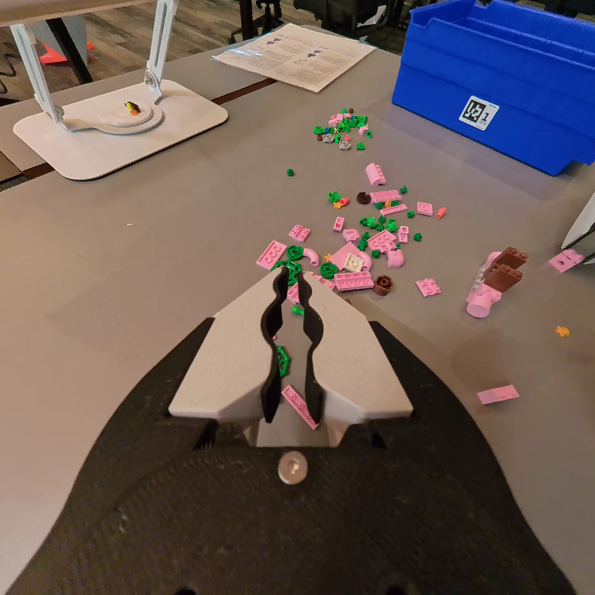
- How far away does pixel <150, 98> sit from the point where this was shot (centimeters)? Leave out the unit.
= 35.8
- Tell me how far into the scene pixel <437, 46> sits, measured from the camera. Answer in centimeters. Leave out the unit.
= 33.1
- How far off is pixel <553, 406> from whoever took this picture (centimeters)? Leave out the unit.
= 18.4
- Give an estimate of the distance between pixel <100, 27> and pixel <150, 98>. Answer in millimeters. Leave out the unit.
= 3478
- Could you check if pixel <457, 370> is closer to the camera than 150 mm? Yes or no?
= no
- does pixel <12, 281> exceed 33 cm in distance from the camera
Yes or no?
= no
